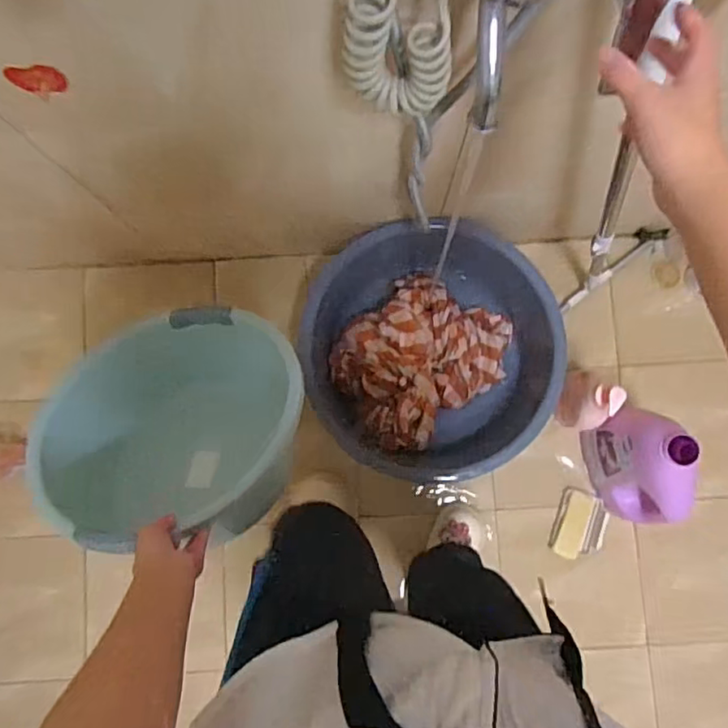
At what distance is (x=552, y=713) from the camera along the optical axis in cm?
41.0

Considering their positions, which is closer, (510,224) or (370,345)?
(370,345)

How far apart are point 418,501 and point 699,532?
0.590m

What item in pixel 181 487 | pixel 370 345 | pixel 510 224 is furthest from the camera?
pixel 510 224

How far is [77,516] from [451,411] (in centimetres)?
70.9

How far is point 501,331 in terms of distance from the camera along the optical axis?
128.1cm

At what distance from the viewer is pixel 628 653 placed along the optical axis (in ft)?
3.914

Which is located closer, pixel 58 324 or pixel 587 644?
pixel 587 644

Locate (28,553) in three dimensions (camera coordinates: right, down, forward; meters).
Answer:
(-0.838, 0.474, 1.490)

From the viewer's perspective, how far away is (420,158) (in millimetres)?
799

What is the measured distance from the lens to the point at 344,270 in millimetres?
1195

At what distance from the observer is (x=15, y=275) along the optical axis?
1307 millimetres

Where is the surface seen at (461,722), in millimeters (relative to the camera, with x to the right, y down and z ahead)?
(63, 232, 385)

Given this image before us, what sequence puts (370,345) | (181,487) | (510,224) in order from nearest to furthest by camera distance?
(181,487), (370,345), (510,224)

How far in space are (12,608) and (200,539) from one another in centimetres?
111.9

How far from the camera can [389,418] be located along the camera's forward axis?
1.179m

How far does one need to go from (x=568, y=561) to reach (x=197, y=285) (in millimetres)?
1001

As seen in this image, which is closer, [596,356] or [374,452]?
[374,452]

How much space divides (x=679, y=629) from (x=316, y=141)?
47.67 inches

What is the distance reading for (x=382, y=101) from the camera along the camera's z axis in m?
0.604

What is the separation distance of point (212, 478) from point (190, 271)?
64.2 cm

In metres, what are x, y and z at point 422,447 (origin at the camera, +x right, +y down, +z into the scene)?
(0.116, 0.167, 1.192)

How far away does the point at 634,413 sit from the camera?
1.044 m
